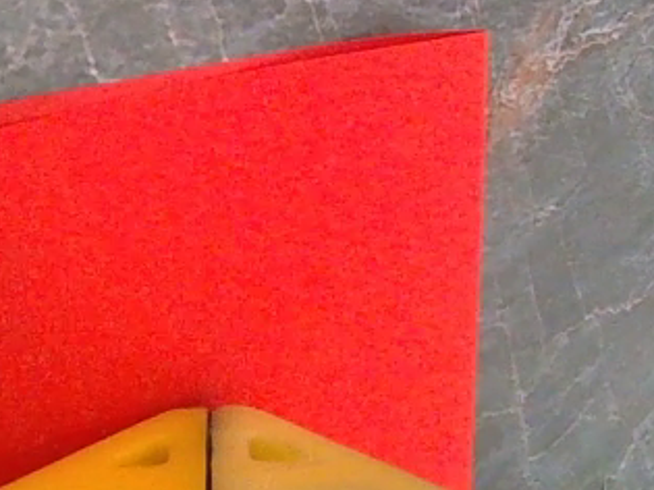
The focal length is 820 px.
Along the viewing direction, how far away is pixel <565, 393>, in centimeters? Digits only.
14.7
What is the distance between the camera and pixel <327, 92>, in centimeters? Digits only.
8.9
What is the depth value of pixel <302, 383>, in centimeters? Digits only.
10.0
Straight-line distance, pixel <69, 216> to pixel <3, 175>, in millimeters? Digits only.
8
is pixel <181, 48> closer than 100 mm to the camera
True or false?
True
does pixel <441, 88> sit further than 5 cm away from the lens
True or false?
True
